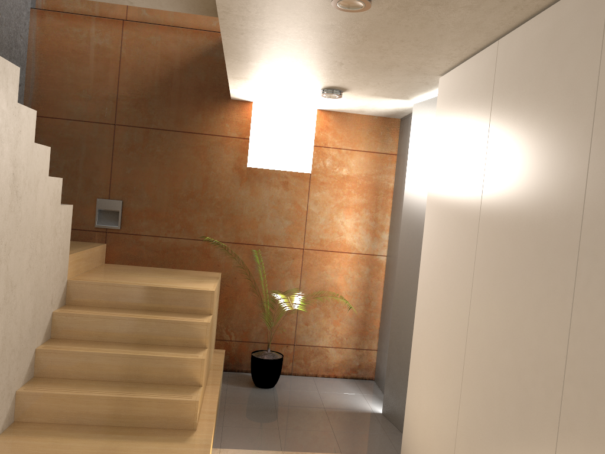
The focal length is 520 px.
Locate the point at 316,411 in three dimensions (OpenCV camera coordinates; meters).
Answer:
(0.11, 1.47, 4.16)

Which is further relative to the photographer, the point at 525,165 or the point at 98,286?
the point at 98,286

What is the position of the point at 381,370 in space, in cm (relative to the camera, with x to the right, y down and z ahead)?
(73, 133, 485)

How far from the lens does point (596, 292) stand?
1705mm

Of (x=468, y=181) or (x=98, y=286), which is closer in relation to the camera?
(x=468, y=181)

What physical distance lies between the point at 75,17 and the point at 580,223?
448 cm

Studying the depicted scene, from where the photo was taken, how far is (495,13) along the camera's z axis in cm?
229

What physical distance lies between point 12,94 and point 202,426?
7.08 feet

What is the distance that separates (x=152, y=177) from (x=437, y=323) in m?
2.94

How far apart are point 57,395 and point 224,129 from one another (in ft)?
8.75

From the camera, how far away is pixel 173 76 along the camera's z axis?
4742 mm

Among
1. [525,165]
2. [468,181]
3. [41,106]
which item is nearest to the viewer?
[525,165]

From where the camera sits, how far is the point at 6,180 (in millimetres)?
2680

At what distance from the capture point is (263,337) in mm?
4941

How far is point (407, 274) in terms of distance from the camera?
13.2 feet

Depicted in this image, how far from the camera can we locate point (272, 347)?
4.95 meters

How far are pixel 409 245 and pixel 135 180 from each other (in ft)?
8.22

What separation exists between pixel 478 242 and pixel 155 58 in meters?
3.45

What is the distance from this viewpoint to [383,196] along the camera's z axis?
500 centimetres

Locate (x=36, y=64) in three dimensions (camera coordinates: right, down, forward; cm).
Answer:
(-234, -143, 461)

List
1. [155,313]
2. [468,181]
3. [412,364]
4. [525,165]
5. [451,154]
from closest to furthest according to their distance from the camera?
[525,165] < [468,181] < [451,154] < [412,364] < [155,313]

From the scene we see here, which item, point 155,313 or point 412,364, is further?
point 155,313

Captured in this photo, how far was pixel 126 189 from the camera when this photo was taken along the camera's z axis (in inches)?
187
